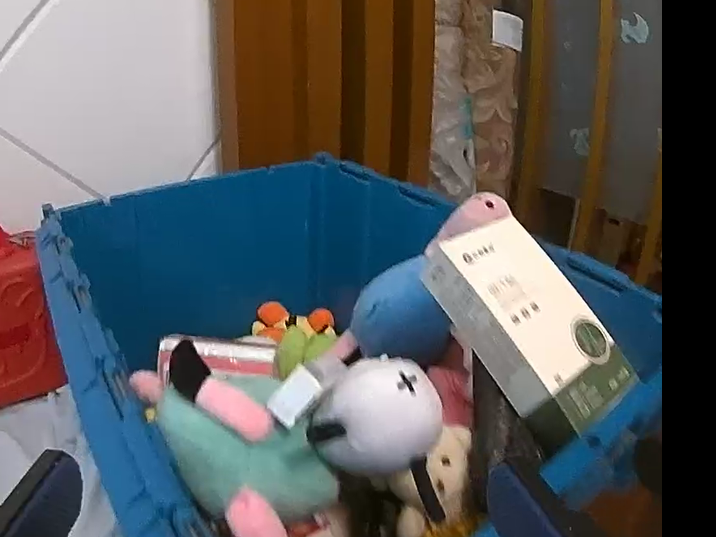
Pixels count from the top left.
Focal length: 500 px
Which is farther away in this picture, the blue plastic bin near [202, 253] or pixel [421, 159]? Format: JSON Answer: {"estimate": "pixel [421, 159]"}
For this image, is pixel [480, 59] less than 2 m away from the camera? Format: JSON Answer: {"estimate": true}
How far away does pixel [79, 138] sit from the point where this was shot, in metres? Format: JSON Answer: {"estimate_m": 0.742}
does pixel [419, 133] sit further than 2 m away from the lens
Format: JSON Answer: {"estimate": false}
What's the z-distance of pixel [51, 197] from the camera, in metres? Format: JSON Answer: {"estimate_m": 0.740}
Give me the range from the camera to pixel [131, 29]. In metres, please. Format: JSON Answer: {"estimate_m": 0.735}
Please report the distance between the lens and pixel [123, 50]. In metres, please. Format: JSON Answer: {"estimate_m": 0.741}
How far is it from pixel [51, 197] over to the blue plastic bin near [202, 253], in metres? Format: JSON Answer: {"estimate_m": 0.324}
